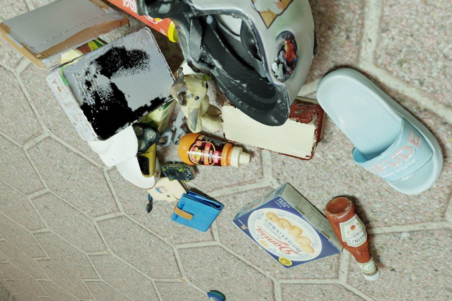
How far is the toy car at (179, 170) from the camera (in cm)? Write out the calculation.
Endpoints: (161, 168), (196, 171)
Actual size: about 8.4 cm
Apparent size = sqrt((196 - 161)^2 + (171 - 168)^2) = 35 px
Focal length: about 380 px
Distance from the camera = focal length * actual size / apparent size = 380 * 8.4 / 35 = 91.2 cm
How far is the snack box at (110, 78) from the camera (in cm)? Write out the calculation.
Endpoints: (78, 106), (163, 56)
Actual size: about 20.1 cm
Apparent size = sqrt((163 - 78)^2 + (106 - 56)^2) = 99 px
Distance from the camera = focal length * actual size / apparent size = 380 * 20.1 / 99 = 77.2 cm
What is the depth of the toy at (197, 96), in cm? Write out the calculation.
Endpoints: (179, 68), (212, 132)
Actual size: about 12.1 cm
Apparent size = sqrt((212 - 179)^2 + (132 - 68)^2) = 72 px
Distance from the camera = focal length * actual size / apparent size = 380 * 12.1 / 72 = 63.9 cm
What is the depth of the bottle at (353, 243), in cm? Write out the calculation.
Endpoints: (333, 197), (376, 278)
Actual size: about 18.2 cm
Apparent size = sqrt((376 - 333)^2 + (278 - 197)^2) = 92 px
Distance from the camera = focal length * actual size / apparent size = 380 * 18.2 / 92 = 75.2 cm
